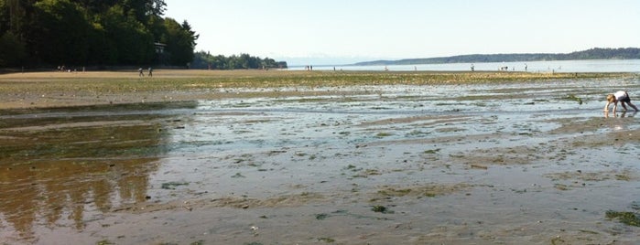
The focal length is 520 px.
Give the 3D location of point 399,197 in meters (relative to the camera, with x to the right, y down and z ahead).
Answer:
(1.28, 1.20, 8.34)

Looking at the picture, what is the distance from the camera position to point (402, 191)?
8703 millimetres

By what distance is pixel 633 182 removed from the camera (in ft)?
30.0

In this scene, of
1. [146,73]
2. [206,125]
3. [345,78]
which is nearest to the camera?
[206,125]

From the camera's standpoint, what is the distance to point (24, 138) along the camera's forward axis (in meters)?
15.5

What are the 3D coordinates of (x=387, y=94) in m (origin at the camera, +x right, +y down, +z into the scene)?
(4.49, -1.85, 34.50)

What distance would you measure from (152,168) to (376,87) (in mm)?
34093

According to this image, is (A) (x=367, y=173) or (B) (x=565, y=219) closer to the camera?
(B) (x=565, y=219)

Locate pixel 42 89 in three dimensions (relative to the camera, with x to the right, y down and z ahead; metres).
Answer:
(-20.51, -2.47, 38.47)

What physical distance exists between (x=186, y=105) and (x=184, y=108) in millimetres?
1588

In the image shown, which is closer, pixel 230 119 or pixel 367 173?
pixel 367 173

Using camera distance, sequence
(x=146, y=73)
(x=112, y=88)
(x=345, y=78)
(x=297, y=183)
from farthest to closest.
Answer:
1. (x=146, y=73)
2. (x=345, y=78)
3. (x=112, y=88)
4. (x=297, y=183)

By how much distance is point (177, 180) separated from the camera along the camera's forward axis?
31.8 feet

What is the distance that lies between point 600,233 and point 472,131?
1017cm

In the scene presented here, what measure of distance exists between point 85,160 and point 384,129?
9.17 meters

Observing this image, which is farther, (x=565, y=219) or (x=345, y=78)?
(x=345, y=78)

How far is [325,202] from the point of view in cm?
806

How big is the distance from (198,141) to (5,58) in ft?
238

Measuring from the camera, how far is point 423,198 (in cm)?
816

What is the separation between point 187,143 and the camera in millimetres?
14508

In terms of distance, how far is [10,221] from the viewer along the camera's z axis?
703 centimetres

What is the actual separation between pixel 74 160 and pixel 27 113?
42.7 ft

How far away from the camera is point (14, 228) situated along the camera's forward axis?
22.1 feet
